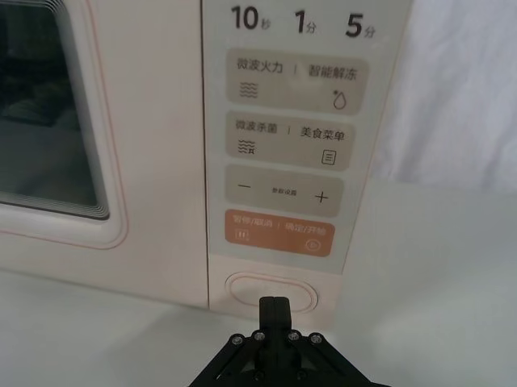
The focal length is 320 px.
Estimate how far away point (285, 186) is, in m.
0.157
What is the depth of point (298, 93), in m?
0.134
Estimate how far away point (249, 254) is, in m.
0.184
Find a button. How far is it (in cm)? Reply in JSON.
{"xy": [246, 288], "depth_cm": 19.8}
